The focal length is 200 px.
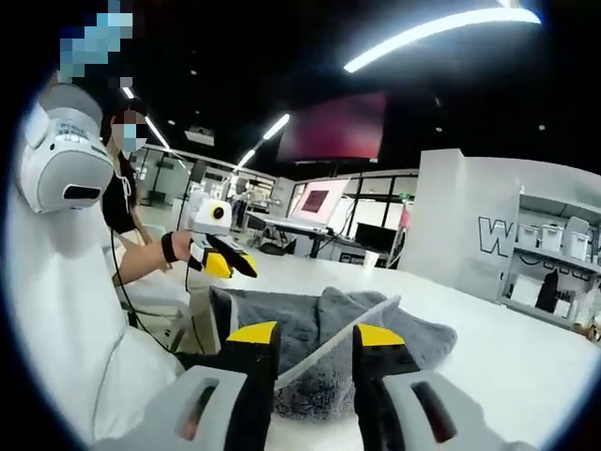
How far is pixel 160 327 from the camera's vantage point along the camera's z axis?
1.344ft

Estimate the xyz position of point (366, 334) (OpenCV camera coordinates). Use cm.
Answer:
(2.9, 5.2, 9.1)

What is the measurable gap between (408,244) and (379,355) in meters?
2.965

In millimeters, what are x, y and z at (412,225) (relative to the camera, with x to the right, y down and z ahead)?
(1515, -140, 2697)

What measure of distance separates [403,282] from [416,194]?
244.9cm

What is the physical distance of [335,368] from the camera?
0.129 meters

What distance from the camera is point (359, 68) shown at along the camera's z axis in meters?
1.416

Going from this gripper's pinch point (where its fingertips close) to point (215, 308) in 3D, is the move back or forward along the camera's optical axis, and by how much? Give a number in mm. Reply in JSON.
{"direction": "forward", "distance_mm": 95}

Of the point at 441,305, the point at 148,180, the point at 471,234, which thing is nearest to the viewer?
the point at 441,305

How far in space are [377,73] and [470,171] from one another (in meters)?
1.913

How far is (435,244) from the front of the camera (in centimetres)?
235.8

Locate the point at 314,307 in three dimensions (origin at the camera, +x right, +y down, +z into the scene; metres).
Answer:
(0.005, 0.118, 0.310)

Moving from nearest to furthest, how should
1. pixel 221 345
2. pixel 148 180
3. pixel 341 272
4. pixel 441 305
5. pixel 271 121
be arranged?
pixel 221 345 < pixel 441 305 < pixel 341 272 < pixel 271 121 < pixel 148 180

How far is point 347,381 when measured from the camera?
11.3 centimetres

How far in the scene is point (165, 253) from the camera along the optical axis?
1.055 feet

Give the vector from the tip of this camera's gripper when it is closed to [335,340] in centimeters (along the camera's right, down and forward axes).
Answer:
(1.1, 4.0, 3.4)

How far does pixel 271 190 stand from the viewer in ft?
17.893

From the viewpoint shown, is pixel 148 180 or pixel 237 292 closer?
pixel 237 292

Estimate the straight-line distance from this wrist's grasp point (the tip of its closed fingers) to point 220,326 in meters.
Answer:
0.141

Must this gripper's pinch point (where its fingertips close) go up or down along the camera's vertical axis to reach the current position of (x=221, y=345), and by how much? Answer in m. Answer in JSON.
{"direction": "down", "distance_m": 0.054}

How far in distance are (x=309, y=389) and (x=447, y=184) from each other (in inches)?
120.58

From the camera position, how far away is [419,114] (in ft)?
6.747

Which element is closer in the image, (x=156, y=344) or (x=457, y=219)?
(x=156, y=344)

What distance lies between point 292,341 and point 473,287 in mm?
2693

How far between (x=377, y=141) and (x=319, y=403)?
760mm

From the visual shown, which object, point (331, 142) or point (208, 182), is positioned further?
point (208, 182)

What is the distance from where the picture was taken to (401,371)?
0.197 ft
